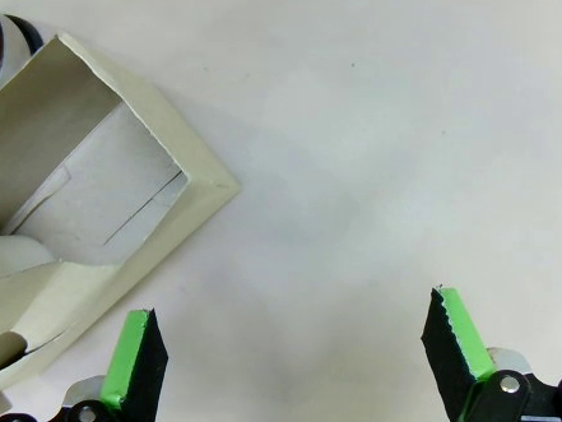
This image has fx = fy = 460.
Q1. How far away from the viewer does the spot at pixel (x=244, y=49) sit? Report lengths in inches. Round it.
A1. 10 in

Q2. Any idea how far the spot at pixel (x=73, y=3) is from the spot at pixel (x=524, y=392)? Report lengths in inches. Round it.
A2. 12 in

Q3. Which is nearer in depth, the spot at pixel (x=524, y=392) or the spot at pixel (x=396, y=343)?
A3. The spot at pixel (x=524, y=392)

